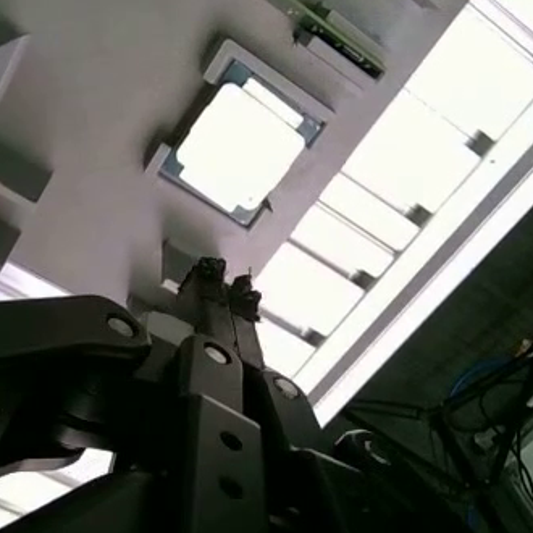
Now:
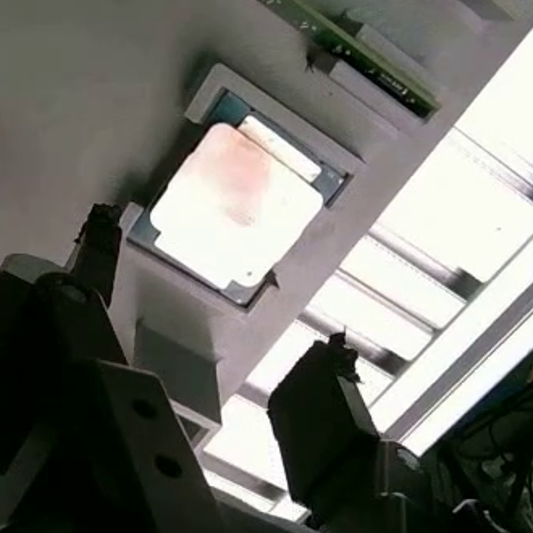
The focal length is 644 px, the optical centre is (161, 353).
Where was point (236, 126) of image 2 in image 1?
[241, 86]
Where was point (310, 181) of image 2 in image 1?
[296, 128]
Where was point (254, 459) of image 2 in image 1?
hidden
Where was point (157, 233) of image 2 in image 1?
[181, 167]
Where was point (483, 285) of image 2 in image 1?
[432, 214]
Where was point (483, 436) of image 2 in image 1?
[473, 408]
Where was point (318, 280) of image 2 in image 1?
[303, 207]
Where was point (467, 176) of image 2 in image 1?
[416, 127]
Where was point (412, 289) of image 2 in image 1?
[377, 218]
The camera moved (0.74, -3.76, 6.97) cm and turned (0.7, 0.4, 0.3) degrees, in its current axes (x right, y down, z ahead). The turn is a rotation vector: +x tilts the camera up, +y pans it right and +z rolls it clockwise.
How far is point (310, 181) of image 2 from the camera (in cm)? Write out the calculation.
In image 1: (296, 128)
Lens distortion: small
Corrected for the turn = (296, 128) rotated by (-0.7, -0.4, -0.3) degrees = (290, 136)
Disparity in y = 136 - 181 = -45 px
Pixels from centre = 136 - 353 = -217 px
Depth = (focal length · move down - pixels from centre · move ahead) / disparity = (644 · (-3.76) - (-217) · 6.97) / (-45) = (-2421.44 - (-1512.49)) / (-45) = -908.95 / (-45) = 20.2 cm
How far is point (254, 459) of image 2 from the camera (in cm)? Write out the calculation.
In image 1: hidden, so can't triangulate
Depth by eye ≈ 28.0 cm
